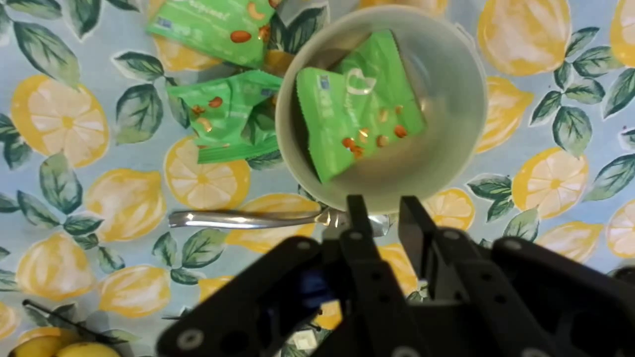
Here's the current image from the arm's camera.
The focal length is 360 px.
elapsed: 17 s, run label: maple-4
Q: What is the distance between the green sachet at (x=342, y=116) and the small pale grey bowl at (x=459, y=124), measured point to point? Give it in cm. Format: JSON
A: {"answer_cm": 8.9}
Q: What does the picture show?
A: A black gripper is over a lemon-print tablecloth with a pale bowl, green packets and a silver utensil.
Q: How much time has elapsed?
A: 17 seconds have elapsed.
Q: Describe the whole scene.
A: A pale bowl with green packets inside sits on a light blue cloth printed with lemons and leaves. More green packets lie to its left, and a silver utensil rests just below it. A black gripper reaches in from the bottom, and something yellow is in the lower left corner.
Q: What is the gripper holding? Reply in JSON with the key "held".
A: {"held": null}
Q: Need the farther of the spot at pixel (x=608, y=205) and the small pale grey bowl at (x=459, y=124) from the camera. Format: JSON
A: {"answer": "spot at pixel (x=608, y=205)"}
